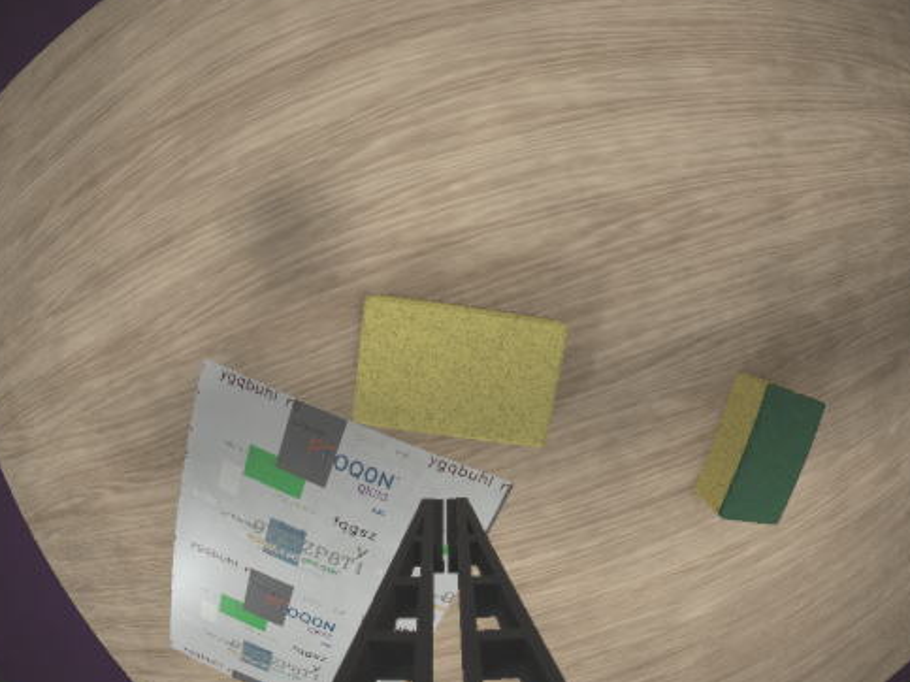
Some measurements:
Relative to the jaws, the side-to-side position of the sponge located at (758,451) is 18.9 centimeters right.
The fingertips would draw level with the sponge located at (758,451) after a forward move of 9.4 centimeters.
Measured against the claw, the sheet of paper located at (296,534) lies left.
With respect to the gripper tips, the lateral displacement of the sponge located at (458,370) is 0.8 centimeters right.
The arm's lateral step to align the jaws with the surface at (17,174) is 35.7 centimeters left.
